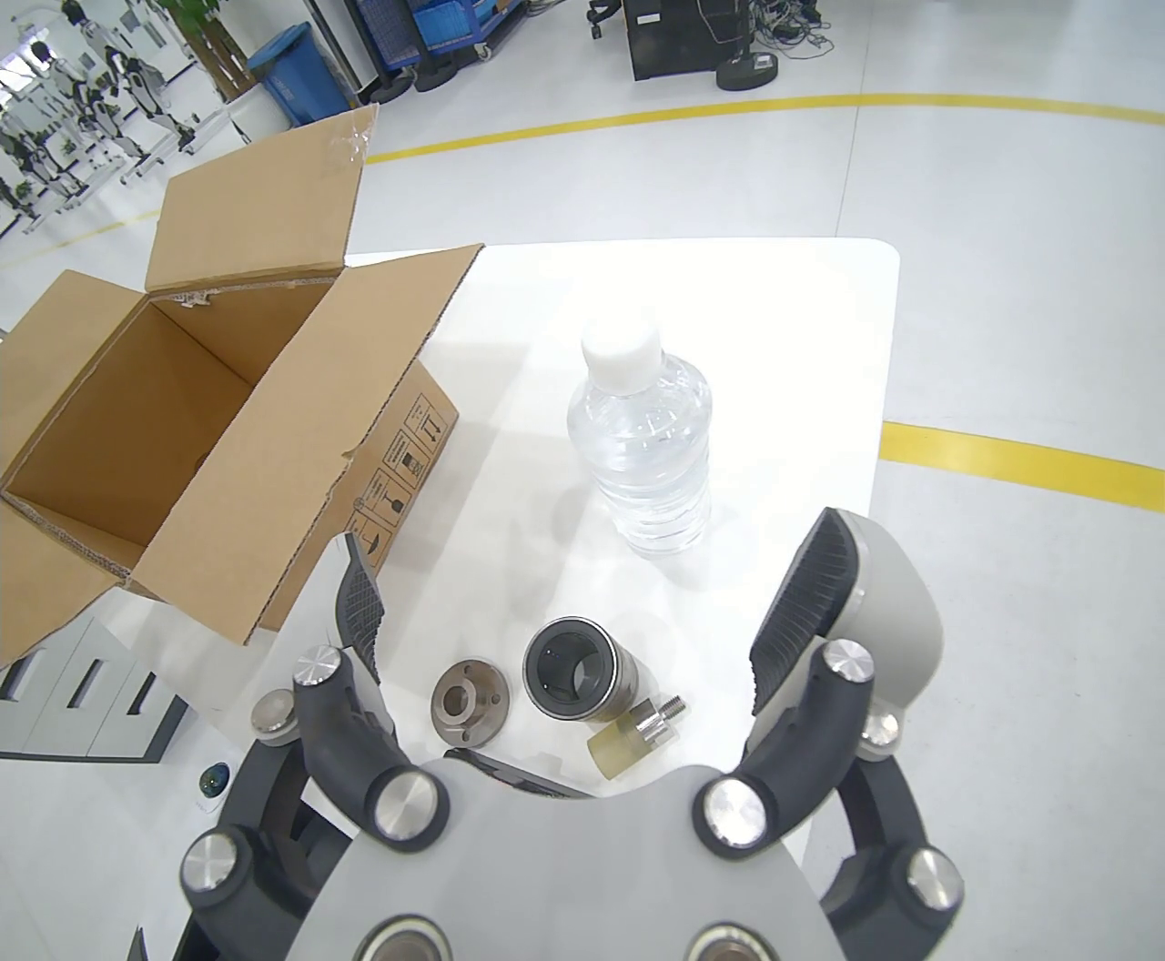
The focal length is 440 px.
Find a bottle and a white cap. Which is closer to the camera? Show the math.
Bottle: pixel (641, 415), depth ≈ 18.0 cm
White cap: pixel (621, 348), depth ≈ 15.6 cm
Depths: 15.6 < 18.0
Closer to the camera: white cap
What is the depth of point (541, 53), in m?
2.534
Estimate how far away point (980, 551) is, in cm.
78.1
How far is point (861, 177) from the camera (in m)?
1.349
